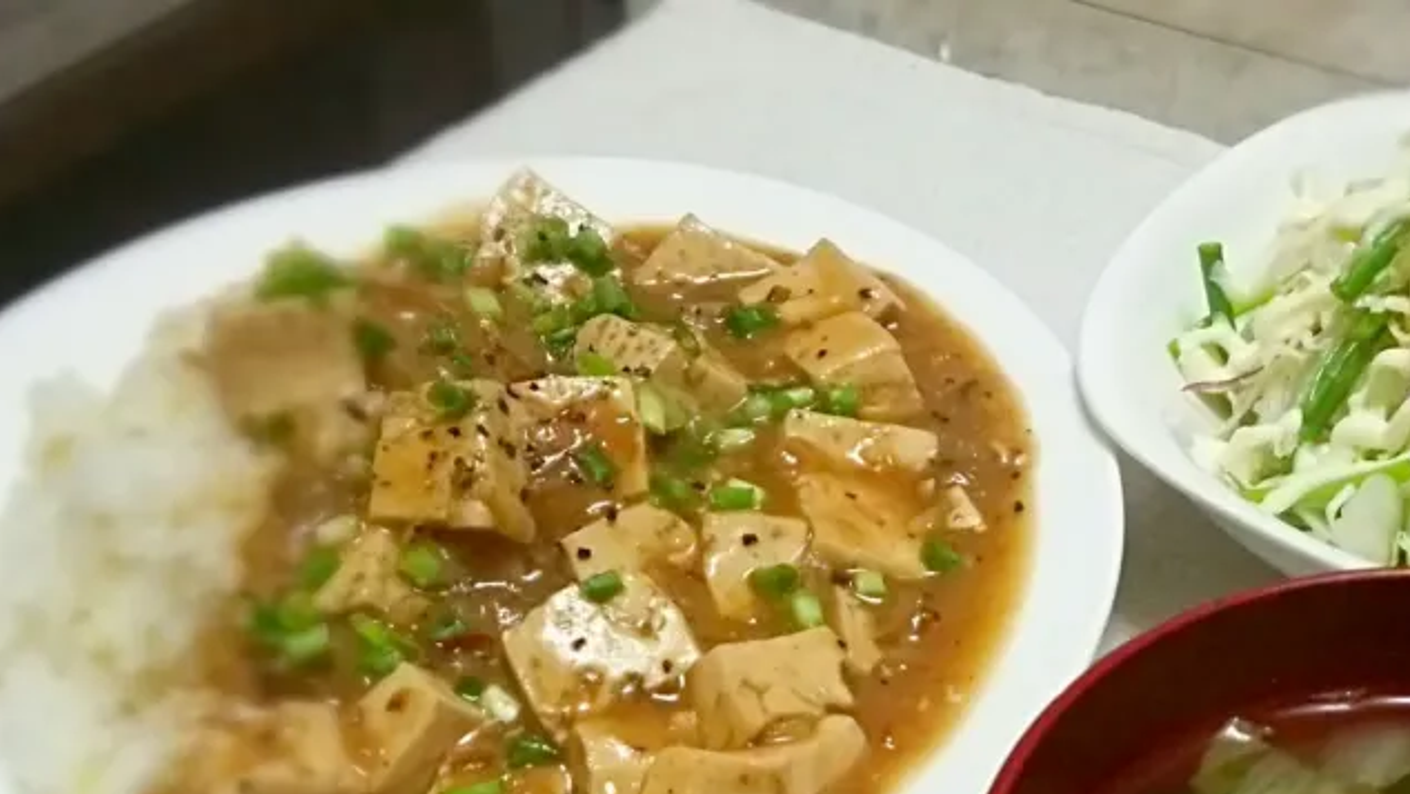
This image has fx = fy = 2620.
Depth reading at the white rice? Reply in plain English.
414 millimetres, roughly.
